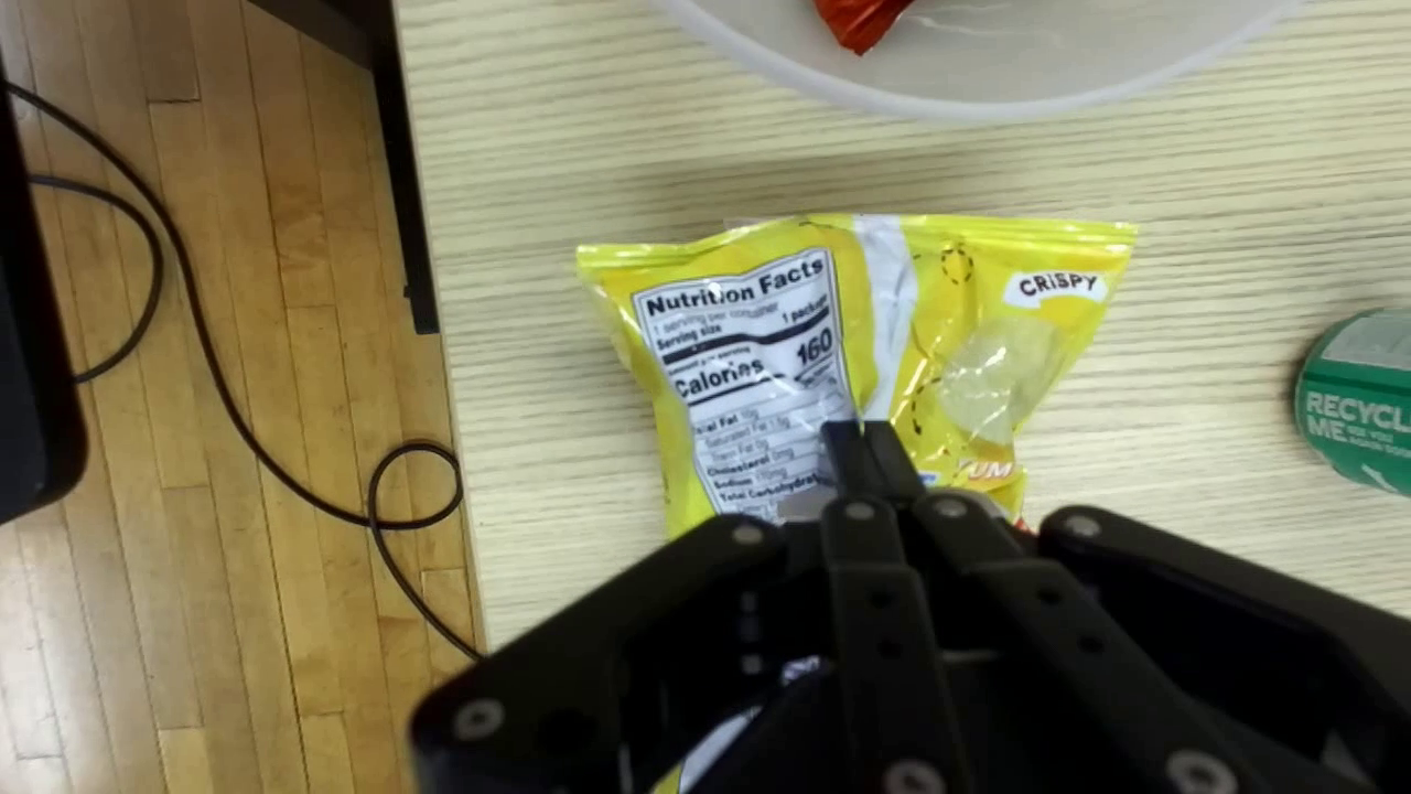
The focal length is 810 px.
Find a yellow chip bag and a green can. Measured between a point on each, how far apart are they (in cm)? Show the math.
Yellow chip bag: pixel (751, 319), depth ≈ 16.5 cm
Green can: pixel (1361, 404), depth ≈ 23.4 cm
Offset across the image ≈ 18.1 cm
Depth offset = 23.4 - 16.5 = 6.9 cm
Distance = √(offset across the image² + depth offset²) = √(18.1² + 6.9²) = 19.4 cm
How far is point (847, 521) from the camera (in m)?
0.12
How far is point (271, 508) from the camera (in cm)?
98.9
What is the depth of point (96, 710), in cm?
102.9
